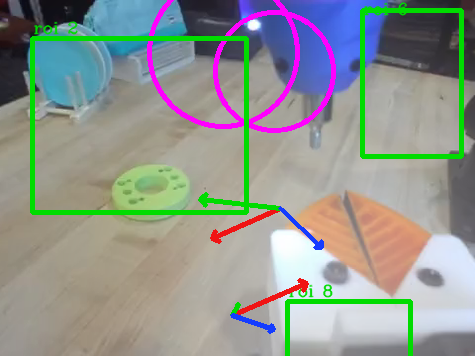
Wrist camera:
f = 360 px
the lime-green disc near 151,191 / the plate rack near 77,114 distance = 9.2 inches
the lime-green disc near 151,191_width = 3.4 inches
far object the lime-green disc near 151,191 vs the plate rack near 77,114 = the plate rack
